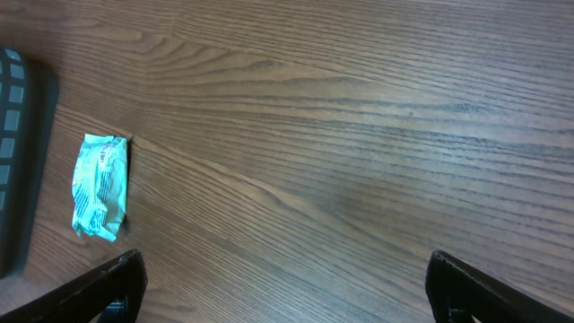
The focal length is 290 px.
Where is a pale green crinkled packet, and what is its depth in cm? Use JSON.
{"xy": [100, 171], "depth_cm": 33.9}
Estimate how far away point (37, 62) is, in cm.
43.3
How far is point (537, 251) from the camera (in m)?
0.21
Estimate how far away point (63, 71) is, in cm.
41.0
